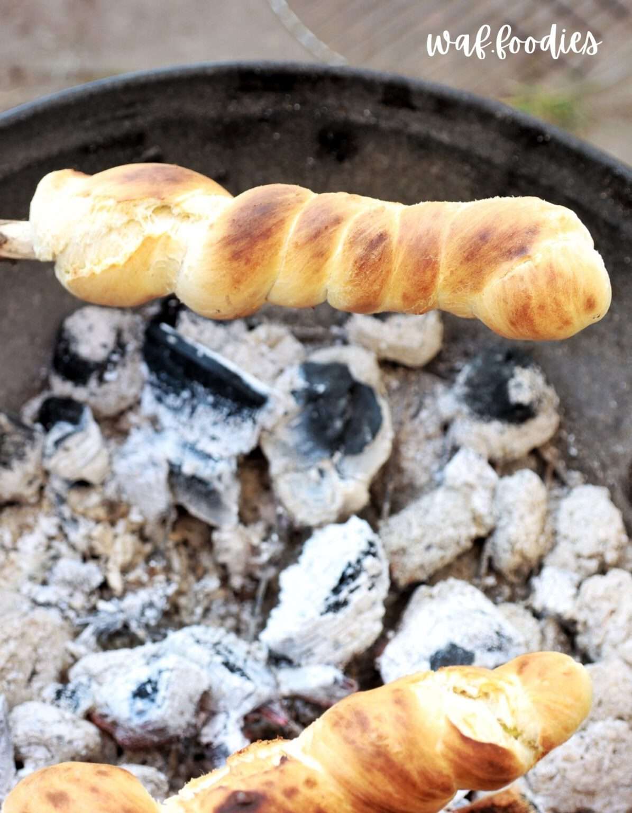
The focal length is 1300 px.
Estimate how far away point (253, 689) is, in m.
0.466
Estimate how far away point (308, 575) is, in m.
0.487
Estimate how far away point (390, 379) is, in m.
0.558
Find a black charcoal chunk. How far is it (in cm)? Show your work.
Position in the image: (330, 597)
Opposite edges: (295, 662), (367, 523)
Size in the image = √((367 - 295)² + (662 - 523)²) = 157 px
True size ≈ 5.8 cm
Depth = focal length · true size / size in the image = 1300 · 5.8 / 157 = 48.0 cm
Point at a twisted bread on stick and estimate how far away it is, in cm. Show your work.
Position in the image: (314, 250)
Opposite edges: (30, 221), (607, 278)
Size in the image = √((607 - 30)² + (278 - 221)²) = 580 px
True size ≈ 18.7 cm
Depth = focal length · true size / size in the image = 1300 · 18.7 / 580 = 41.9 cm
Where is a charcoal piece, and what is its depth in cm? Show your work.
Position in the image: (329, 436)
Opposite edges: (311, 525), (347, 346)
Size in the image = √((347 - 311)² + (525 - 346)²) = 183 px
True size ≈ 7.2 cm
Depth = focal length · true size / size in the image = 1300 · 7.2 / 183 = 51.1 cm
